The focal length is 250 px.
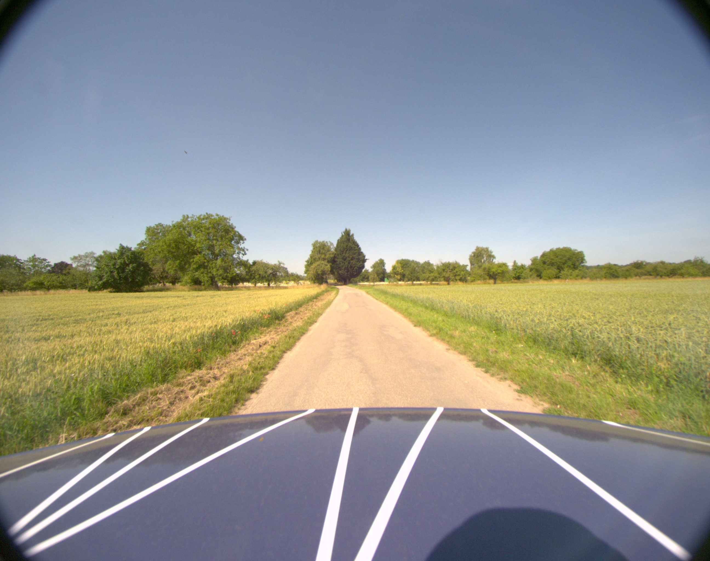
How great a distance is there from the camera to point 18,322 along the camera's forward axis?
11412mm

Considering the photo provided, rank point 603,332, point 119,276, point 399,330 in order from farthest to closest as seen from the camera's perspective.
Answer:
point 119,276 > point 399,330 > point 603,332

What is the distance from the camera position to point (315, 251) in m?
79.8

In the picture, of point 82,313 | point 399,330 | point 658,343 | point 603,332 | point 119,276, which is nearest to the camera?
point 658,343

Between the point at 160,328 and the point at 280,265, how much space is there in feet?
140

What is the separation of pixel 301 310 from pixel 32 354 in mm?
9462

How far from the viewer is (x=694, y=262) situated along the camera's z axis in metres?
75.1

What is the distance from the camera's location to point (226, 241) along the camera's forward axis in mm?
45175

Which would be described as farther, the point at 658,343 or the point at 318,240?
the point at 318,240

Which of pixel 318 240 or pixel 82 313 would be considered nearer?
pixel 82 313

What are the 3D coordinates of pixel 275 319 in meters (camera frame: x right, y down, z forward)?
(-3.35, 1.49, 10.31)

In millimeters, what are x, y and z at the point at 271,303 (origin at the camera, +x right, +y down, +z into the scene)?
(-5000, 1203, 14590)

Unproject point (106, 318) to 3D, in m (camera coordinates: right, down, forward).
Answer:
(-11.89, 1.67, 11.86)

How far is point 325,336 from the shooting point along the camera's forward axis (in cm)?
790

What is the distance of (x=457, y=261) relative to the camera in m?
49.4

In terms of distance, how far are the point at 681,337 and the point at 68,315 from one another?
2348cm

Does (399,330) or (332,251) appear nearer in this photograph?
(399,330)

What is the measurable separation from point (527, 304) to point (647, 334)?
705 cm

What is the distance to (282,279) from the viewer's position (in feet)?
156

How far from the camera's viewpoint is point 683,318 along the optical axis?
7343mm

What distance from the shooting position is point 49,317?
1286 centimetres

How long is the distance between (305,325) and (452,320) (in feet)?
18.7

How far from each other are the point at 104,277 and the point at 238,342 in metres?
45.2
